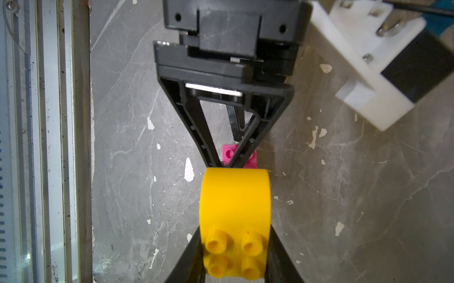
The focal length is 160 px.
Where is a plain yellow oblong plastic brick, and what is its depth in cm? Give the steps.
Position in the image: (235, 195)
Edges: (200, 222), (270, 225)
Size in the image = sqrt((270 - 200)^2 + (225 - 222)^2) = 70 px
True size: about 3.3 cm
Distance = focal length * true size / size in the image = 160 * 3.3 / 70 = 7.5 cm
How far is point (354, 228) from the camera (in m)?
0.180
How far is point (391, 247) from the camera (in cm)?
17.8
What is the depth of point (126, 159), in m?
0.199
